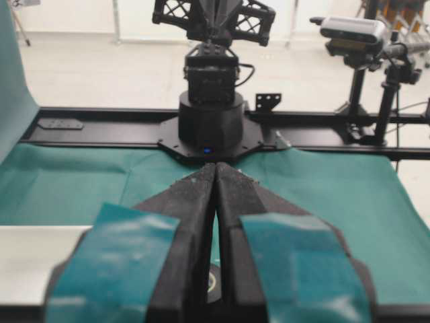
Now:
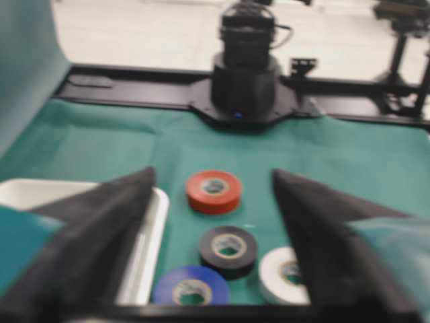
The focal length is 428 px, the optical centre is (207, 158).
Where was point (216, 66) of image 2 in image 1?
[182, 104]
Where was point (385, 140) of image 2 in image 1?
[349, 169]
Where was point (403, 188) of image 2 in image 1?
[369, 214]
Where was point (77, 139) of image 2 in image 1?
[46, 182]
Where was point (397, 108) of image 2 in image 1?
[359, 137]
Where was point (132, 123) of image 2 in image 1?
[102, 163]
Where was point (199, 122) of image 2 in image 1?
[168, 159]
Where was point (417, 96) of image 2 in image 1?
[376, 125]
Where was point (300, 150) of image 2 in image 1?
[268, 182]
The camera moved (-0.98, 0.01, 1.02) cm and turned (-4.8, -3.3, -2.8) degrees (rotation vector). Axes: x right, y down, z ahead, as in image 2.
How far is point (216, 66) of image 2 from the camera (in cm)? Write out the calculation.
Same point in image 1: (182, 104)
Lens distortion: small
Without the rotation = (182, 104) rotated by (4.8, 3.3, 2.8) degrees = (210, 67)
Parallax in x = 210 - 216 = -6 px, too small to triangulate
Depth ≈ 77.8 cm
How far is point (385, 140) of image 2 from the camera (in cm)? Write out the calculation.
Same point in image 1: (349, 169)
Lens distortion: small
Without the rotation = (349, 169) rotated by (4.8, 3.3, 2.8) degrees = (377, 141)
Parallax in x = 377 - 385 = -8 px, too small to triangulate
Depth ≈ 74.5 cm
